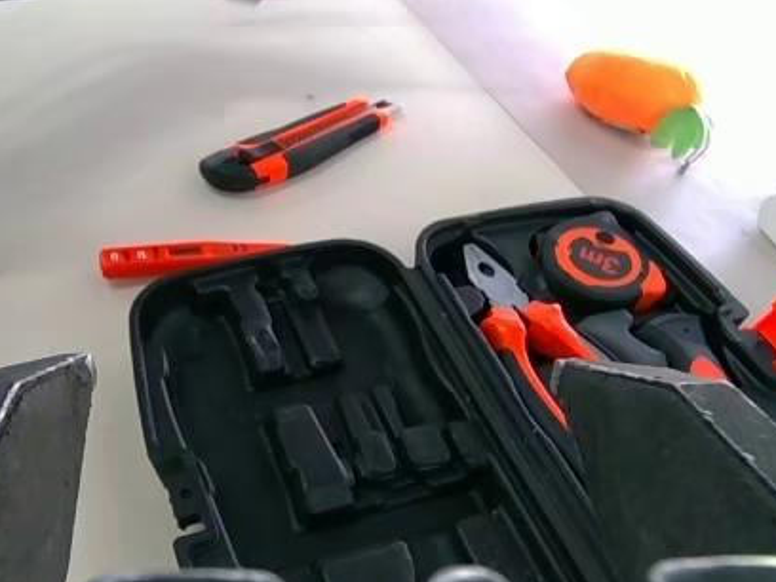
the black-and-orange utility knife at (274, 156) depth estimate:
0.439 m
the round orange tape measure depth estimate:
0.375 m
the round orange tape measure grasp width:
0.059 m
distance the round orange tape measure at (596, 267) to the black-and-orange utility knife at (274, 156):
0.187 m
